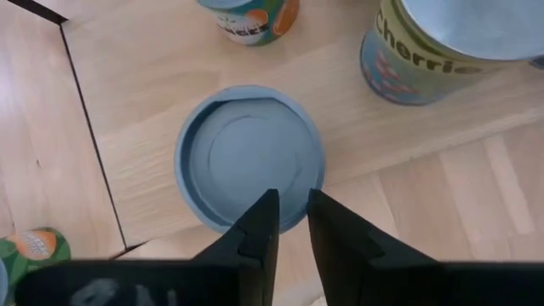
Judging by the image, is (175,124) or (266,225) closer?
(266,225)

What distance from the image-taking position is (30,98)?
0.296m

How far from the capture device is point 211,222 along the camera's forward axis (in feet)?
0.384

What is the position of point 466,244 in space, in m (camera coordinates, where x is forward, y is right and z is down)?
(0.216, 0.152, 0.071)

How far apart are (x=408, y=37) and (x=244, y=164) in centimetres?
8.2

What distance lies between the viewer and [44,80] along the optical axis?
0.292 m

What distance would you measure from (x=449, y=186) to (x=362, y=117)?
0.098 meters

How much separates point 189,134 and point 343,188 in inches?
5.93

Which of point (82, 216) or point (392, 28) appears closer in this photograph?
point (392, 28)

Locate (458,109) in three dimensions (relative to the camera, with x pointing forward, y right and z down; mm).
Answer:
(176, 118, -28)

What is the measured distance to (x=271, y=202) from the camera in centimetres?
8.9

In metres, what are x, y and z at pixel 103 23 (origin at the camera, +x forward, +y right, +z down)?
(0.226, -0.138, -0.106)

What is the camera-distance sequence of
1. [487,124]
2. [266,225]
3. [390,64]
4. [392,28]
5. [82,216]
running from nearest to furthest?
[266,225], [392,28], [390,64], [487,124], [82,216]

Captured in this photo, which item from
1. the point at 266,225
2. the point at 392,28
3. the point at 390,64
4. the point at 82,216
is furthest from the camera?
the point at 82,216

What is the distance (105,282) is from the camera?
0.115 feet

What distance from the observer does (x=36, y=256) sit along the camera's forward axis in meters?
0.253

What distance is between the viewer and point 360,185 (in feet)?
0.756

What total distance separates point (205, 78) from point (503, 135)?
230 millimetres

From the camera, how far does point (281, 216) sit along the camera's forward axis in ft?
0.380

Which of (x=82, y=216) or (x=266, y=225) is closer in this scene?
(x=266, y=225)

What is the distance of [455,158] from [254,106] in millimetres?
180

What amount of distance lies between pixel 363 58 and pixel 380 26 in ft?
0.175

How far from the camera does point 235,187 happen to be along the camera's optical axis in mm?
123
